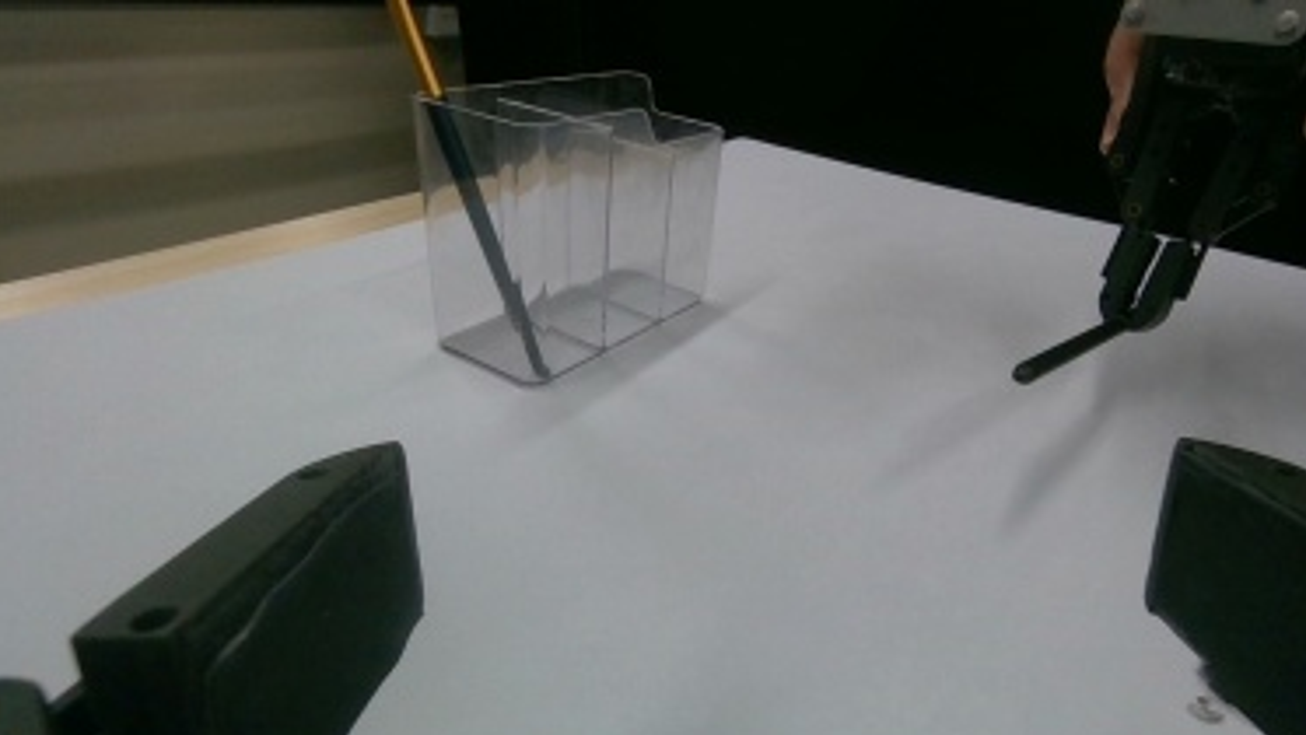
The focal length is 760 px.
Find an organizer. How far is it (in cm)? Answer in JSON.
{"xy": [565, 173], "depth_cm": 26.6}
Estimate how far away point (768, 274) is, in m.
0.431
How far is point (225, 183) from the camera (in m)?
1.415
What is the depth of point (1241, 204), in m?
0.296
